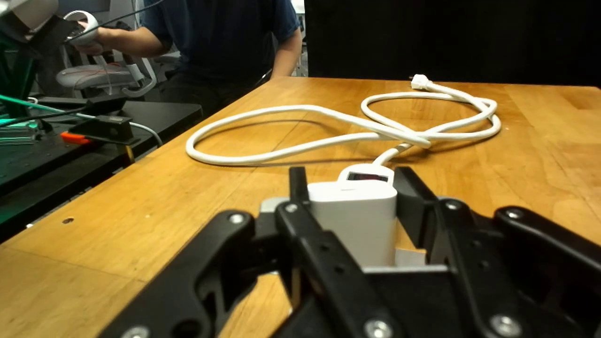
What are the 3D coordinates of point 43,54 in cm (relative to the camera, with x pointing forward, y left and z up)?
(48.9, 36.6, 16.4)

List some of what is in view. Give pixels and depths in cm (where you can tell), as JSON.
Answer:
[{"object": "person", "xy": [220, 42], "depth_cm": 102.6}, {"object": "white ring-shaped controller", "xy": [92, 22]}, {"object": "dark window", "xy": [368, 177]}]

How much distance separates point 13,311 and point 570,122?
24.96 inches

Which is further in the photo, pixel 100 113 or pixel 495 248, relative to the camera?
pixel 100 113

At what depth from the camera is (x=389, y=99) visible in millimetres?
606

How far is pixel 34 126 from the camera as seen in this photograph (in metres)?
0.428

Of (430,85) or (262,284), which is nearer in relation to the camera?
(262,284)

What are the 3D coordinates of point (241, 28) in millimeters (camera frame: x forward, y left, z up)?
(1004, 176, 414)

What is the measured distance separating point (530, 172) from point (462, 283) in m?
0.340

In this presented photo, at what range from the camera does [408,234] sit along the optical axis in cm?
15.7

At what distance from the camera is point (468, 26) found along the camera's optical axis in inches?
29.51

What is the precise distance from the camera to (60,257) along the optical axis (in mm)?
261

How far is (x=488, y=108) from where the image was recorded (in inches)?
19.18

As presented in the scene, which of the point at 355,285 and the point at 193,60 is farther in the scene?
the point at 193,60

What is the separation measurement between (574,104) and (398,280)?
63.3 centimetres

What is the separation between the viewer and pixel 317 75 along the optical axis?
3.003ft

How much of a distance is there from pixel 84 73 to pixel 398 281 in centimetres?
268.4

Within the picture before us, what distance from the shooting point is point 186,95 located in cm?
115.2
